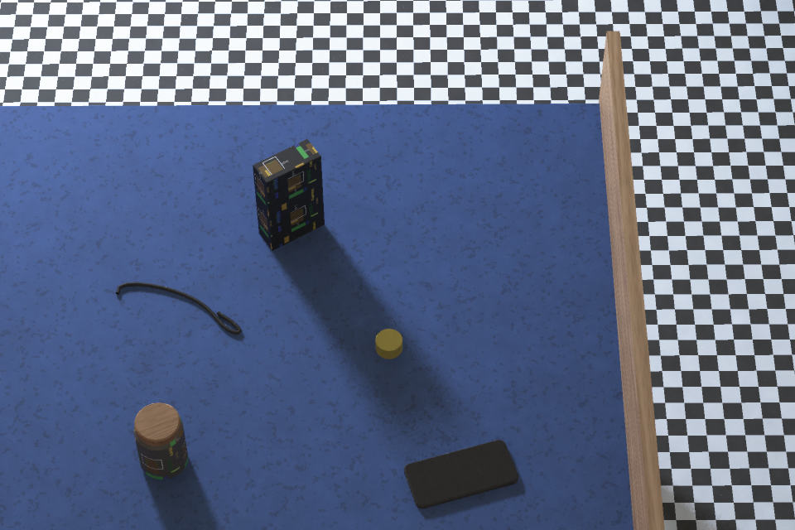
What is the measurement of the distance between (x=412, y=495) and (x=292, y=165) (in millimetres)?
507

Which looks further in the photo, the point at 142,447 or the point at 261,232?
the point at 261,232

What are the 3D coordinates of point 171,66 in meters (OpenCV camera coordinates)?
(-0.488, -0.429, 4.520)

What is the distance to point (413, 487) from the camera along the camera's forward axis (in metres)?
2.842

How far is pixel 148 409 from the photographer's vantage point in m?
2.806

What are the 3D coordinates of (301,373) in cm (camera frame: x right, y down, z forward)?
(-13.7, 15.3, 296.3)

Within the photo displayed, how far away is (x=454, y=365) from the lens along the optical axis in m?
2.969

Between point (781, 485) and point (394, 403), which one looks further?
point (781, 485)

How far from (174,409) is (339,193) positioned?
0.508m

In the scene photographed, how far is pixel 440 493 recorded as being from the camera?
283.6 cm

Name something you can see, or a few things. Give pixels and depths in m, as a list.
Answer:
- jar (161, 440): 2.779 m
- phone (460, 474): 2.854 m

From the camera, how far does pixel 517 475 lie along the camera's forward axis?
2.853 m

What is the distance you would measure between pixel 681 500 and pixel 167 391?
128.7 centimetres

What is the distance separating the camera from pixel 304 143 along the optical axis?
3003 mm

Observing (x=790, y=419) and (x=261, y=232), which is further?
(x=790, y=419)

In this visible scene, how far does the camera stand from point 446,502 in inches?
111.59

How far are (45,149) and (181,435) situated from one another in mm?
624

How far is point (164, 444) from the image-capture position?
2788mm
